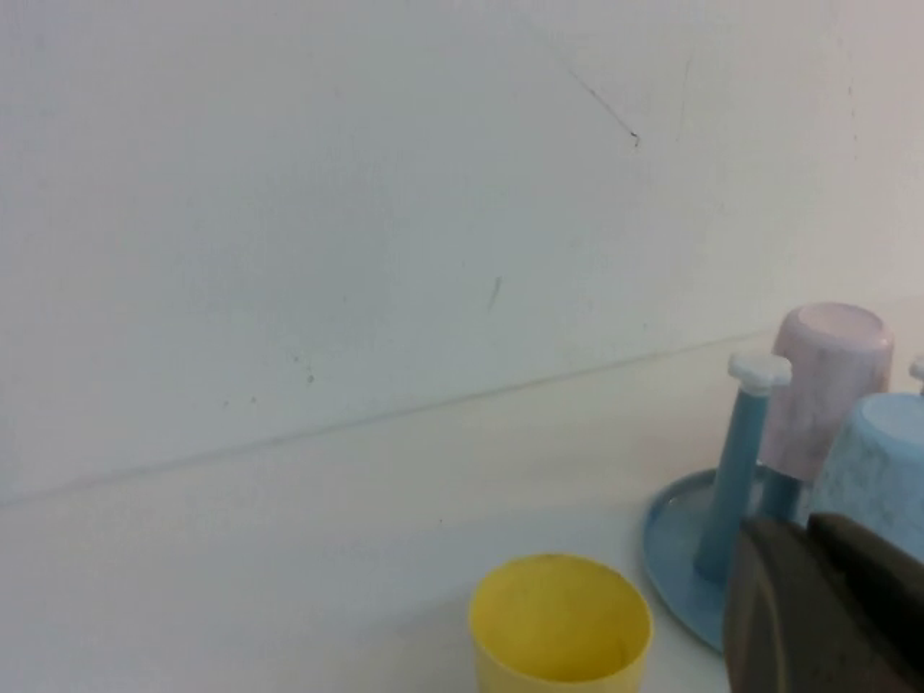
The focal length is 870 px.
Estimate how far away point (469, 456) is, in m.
0.629
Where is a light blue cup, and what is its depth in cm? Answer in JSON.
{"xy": [871, 482], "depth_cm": 39.1}
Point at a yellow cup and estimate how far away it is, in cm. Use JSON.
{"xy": [559, 624], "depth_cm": 41.6}
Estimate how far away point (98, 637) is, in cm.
48.6
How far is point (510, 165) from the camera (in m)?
0.593
